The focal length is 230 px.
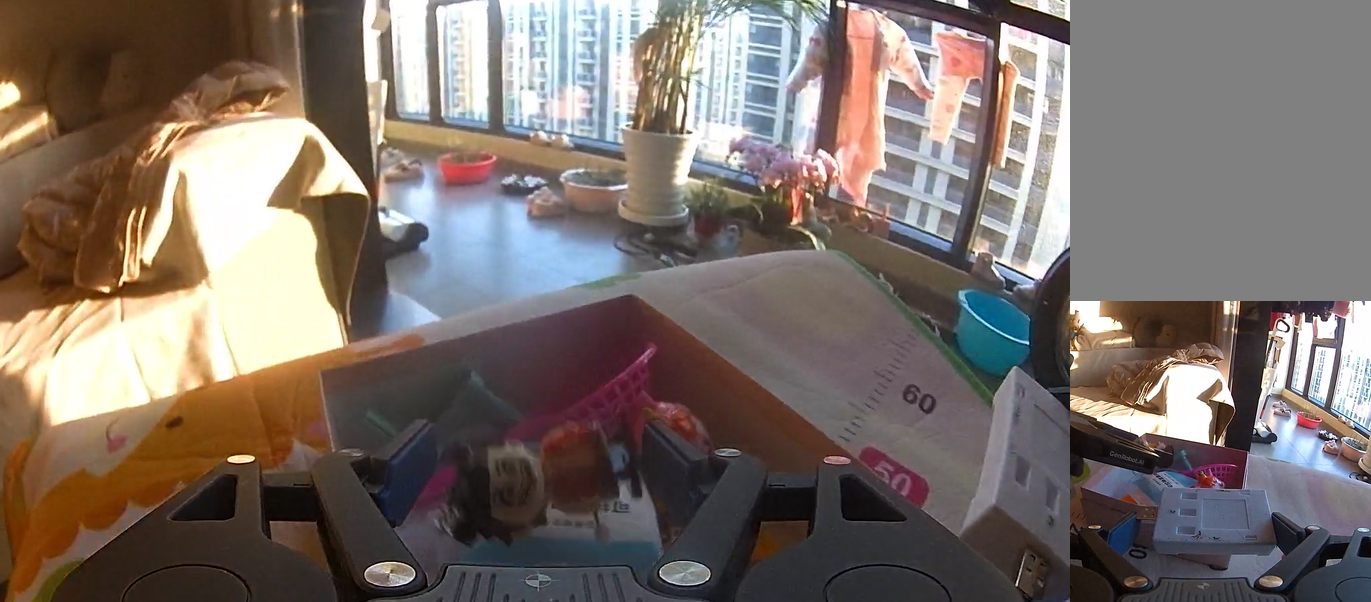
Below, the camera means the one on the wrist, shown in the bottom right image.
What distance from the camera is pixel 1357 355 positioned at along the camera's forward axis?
7.819 ft

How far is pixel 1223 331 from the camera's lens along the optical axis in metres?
1.154

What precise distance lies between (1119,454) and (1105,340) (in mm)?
1572

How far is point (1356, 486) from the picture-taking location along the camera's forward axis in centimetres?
42.2

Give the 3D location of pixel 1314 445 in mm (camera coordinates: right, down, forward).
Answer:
(964, -70, 2217)

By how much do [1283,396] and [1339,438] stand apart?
1860 millimetres

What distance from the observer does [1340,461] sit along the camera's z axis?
194.7 cm

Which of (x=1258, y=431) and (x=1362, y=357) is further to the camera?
(x=1362, y=357)

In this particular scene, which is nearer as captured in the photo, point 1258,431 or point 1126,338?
point 1126,338

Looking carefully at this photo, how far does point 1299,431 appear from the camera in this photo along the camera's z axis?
257.5 centimetres

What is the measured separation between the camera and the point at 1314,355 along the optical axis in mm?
3251

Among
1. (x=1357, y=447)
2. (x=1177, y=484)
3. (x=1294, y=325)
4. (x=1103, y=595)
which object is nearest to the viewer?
(x=1103, y=595)

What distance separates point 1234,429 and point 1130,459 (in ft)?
4.808

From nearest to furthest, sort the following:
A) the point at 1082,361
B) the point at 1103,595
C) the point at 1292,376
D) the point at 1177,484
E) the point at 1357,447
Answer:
the point at 1103,595 < the point at 1177,484 < the point at 1082,361 < the point at 1357,447 < the point at 1292,376

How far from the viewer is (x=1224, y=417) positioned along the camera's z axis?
1.025m

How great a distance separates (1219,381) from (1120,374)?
60.8 cm

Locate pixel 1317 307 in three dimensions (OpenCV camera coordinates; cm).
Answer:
(90.9, -130.2, 164.2)

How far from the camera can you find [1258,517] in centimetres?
12.7

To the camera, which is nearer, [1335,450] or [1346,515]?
[1346,515]

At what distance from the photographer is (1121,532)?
10.4cm

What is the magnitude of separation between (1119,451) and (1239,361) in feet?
4.655

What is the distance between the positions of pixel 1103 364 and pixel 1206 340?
2.461ft

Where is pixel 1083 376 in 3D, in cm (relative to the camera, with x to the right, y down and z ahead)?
(-96.2, -54.5, 134.9)
